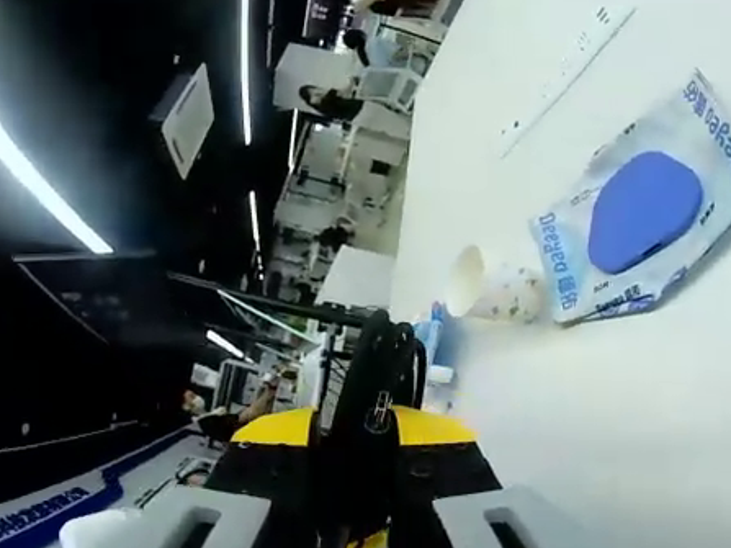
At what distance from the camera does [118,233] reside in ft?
8.28

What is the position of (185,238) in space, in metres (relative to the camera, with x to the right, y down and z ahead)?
(-2.226, -0.426, 3.859)

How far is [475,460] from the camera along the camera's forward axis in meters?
0.08

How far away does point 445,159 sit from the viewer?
669mm

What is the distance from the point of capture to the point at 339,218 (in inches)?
201.87

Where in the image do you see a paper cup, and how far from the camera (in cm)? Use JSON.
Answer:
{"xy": [488, 282], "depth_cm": 28.0}

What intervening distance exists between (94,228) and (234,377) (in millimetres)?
3142

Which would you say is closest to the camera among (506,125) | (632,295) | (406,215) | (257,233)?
(632,295)

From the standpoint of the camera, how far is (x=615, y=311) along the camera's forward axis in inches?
8.05

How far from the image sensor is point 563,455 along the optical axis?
21.7 centimetres

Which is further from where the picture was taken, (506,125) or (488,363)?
(506,125)

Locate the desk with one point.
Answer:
[687, 413]

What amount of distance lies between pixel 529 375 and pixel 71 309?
98.1 cm

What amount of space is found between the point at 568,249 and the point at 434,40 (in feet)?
12.09

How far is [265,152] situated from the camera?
4931 mm

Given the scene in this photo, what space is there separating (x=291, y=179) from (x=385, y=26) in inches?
110.89

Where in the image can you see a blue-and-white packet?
[646, 220]

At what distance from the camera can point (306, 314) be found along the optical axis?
862 mm

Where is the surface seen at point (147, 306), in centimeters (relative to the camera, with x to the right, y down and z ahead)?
(-52.7, 8.8, 72.0)

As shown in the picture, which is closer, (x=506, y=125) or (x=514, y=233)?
(x=514, y=233)
